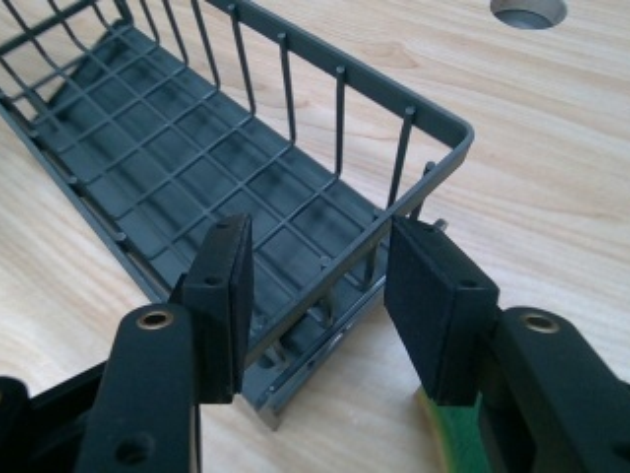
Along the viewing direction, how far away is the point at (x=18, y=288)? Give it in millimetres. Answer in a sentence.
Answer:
The distance from the camera to the point at (x=18, y=288) is 212 millimetres.
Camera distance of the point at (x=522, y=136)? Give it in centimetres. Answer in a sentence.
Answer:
The point at (x=522, y=136) appears at a camera distance of 24.9 centimetres.
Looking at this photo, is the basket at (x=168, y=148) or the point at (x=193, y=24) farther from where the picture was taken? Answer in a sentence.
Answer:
When the basket at (x=168, y=148) and the point at (x=193, y=24) are compared by camera distance, the farther is the point at (x=193, y=24).
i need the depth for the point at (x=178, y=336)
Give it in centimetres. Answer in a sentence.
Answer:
In camera coordinates, the point at (x=178, y=336) has a depth of 6.4 centimetres.
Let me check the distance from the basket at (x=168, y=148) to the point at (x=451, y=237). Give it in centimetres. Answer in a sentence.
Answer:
Measured point to point, the basket at (x=168, y=148) and the point at (x=451, y=237) are 16.4 centimetres apart.
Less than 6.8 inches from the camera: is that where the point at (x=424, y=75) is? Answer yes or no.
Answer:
no
